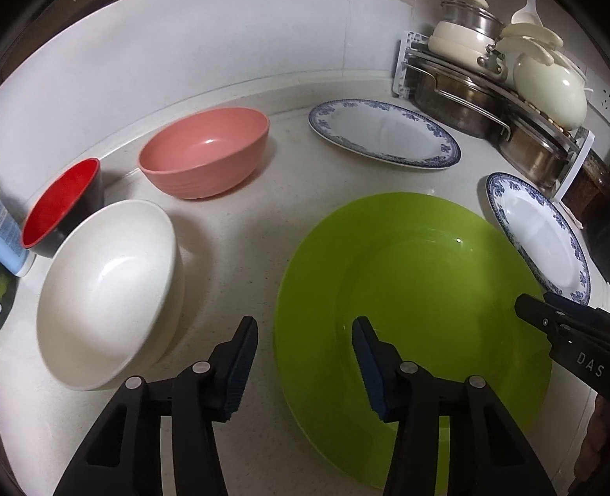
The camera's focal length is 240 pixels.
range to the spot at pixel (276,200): 20.1 cm.
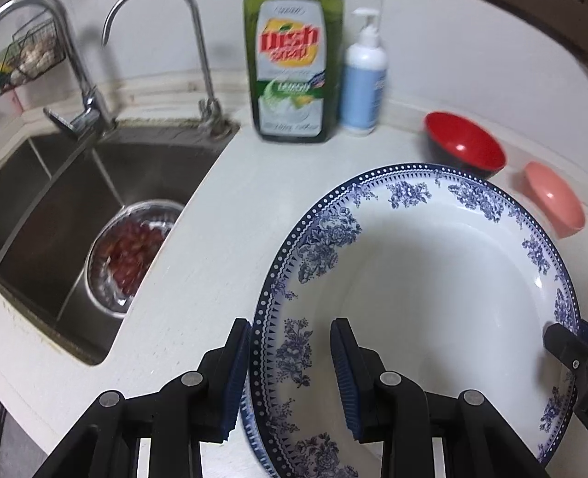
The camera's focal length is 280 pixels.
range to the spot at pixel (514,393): 10.6 cm.
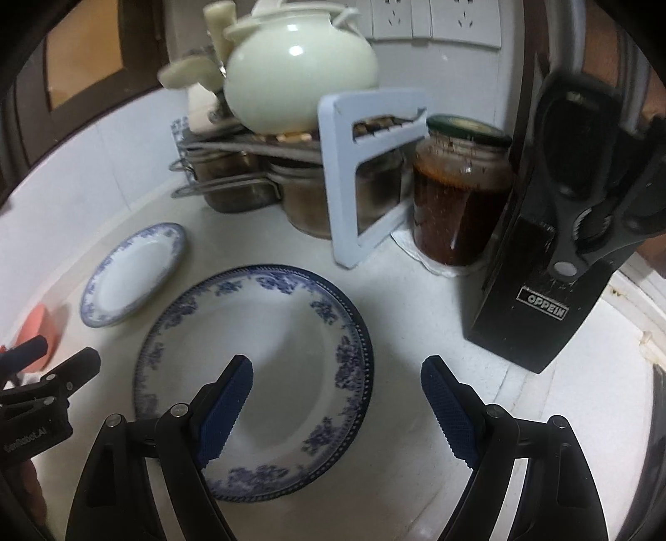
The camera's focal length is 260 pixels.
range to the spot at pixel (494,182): 16.8 cm.
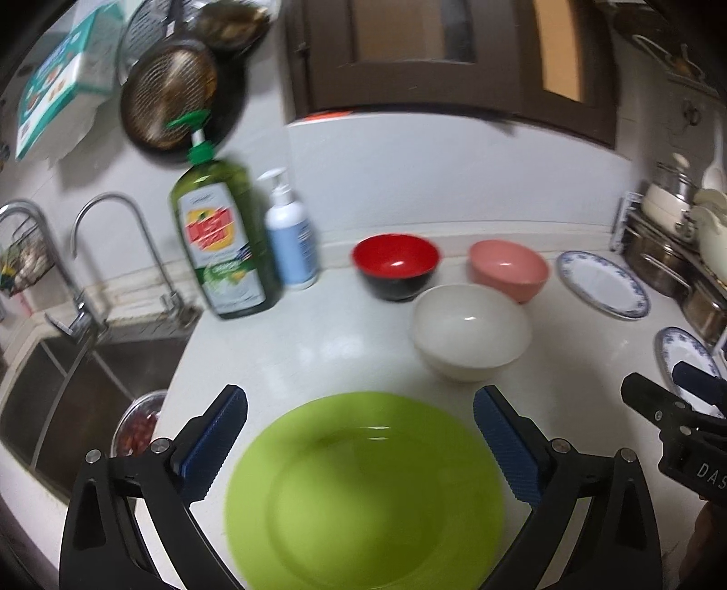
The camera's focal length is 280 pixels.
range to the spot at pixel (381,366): 29.1 cm.
